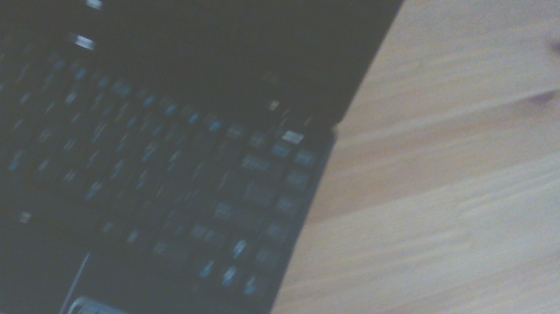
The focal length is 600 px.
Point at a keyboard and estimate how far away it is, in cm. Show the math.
Position in the image: (179, 189)
Opposite edges: (66, 235), (130, 81)
Apparent size = sqrt((130 - 66)**2 + (235 - 81)**2) = 167 px
Physical size ~ 11.6 cm
Depth = focal length * physical size / apparent size = 600 * 11.6 / 167 = 41.7 cm
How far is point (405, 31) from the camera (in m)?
0.459
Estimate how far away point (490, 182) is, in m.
0.422
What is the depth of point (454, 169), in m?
0.424
